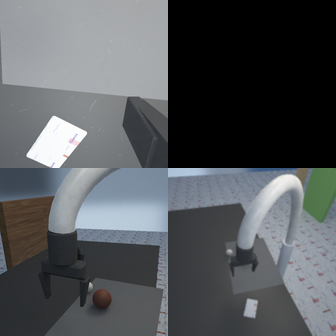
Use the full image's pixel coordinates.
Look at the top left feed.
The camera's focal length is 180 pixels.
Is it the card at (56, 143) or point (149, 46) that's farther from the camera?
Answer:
card at (56, 143)
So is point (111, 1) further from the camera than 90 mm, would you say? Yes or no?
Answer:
yes
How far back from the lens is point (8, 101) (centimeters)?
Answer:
23.0
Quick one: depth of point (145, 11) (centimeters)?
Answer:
19.5
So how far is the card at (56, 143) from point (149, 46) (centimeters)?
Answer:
17.4
